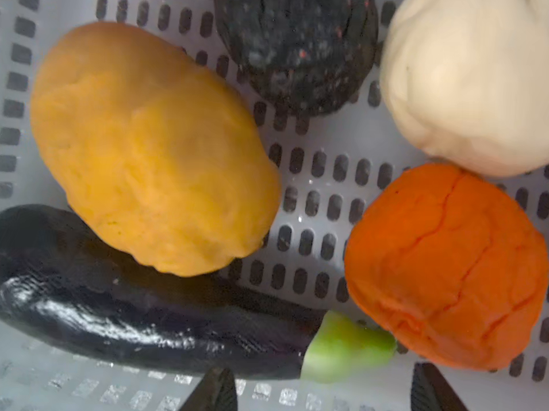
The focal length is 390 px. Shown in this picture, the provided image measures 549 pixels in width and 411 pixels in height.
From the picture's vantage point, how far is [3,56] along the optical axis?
6.26 inches

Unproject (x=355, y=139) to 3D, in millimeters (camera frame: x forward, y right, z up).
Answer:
(163, 36, 27)

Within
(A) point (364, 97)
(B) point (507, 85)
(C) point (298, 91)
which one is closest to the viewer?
(B) point (507, 85)

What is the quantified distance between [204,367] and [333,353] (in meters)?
0.045

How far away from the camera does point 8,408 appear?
146 millimetres

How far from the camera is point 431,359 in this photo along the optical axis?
111 millimetres

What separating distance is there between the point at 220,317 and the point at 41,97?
3.34 inches

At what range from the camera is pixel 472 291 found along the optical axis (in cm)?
10.1

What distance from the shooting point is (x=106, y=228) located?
12.3 cm

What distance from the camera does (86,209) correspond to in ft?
0.399

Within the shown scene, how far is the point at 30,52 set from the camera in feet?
0.549

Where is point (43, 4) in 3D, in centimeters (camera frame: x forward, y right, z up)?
(16.7, -9.4, 7.8)

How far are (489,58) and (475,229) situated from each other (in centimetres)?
4.5

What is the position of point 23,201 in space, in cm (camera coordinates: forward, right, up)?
(18.0, -10.5, 0.3)

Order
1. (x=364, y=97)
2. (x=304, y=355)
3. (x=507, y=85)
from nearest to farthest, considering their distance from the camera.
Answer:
(x=507, y=85) < (x=304, y=355) < (x=364, y=97)

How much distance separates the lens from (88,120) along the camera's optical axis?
113 mm

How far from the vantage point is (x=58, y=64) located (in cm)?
12.0

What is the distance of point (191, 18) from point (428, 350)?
0.508ft

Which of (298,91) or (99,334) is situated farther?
(99,334)

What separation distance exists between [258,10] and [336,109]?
0.130 feet

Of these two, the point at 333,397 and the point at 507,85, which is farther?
the point at 333,397

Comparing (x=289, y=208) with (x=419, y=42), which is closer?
(x=419, y=42)

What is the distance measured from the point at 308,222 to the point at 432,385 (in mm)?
92
